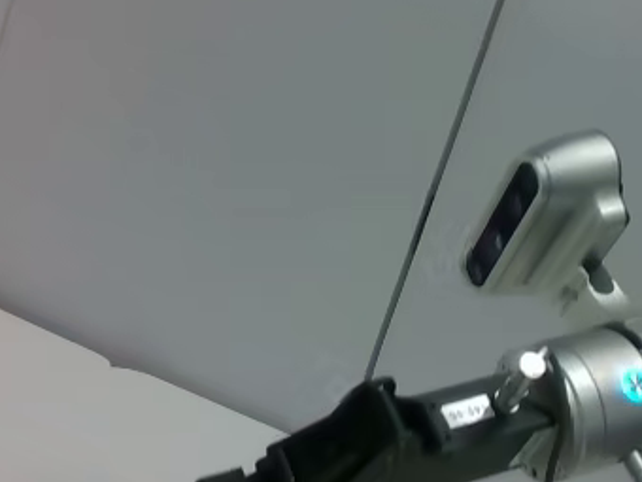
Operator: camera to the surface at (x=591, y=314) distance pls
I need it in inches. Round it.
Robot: Along the camera's viewing axis, the surface at (x=591, y=314) is 21 inches out.
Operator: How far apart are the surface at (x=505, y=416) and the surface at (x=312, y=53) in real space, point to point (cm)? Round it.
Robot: The surface at (x=505, y=416) and the surface at (x=312, y=53) sit about 45 centimetres from each other.
